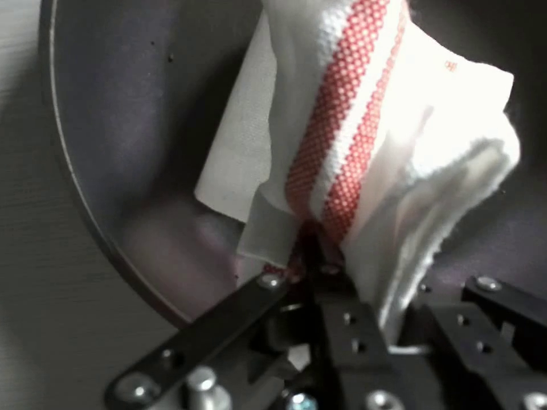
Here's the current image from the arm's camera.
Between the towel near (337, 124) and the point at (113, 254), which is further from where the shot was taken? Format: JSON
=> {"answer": "point at (113, 254)"}
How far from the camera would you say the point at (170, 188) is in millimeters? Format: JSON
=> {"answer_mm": 240}
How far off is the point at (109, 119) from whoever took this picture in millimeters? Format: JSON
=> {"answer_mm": 217}
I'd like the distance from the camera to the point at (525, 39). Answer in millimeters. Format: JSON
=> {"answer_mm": 227}
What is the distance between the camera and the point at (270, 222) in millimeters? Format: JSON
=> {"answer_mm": 153}
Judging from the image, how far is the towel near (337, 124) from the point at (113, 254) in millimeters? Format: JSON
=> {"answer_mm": 127}
